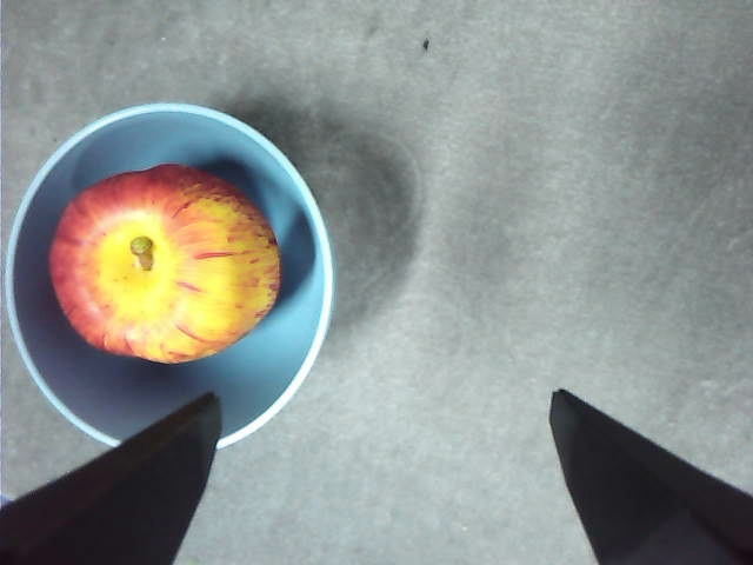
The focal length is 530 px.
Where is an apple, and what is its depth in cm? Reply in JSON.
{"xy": [166, 263], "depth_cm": 17.6}
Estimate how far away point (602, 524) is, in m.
0.099
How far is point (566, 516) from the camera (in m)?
0.219
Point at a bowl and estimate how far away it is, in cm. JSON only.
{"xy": [272, 366], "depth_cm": 20.8}
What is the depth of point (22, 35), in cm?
25.1
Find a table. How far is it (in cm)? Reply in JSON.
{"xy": [530, 212], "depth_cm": 21.9}
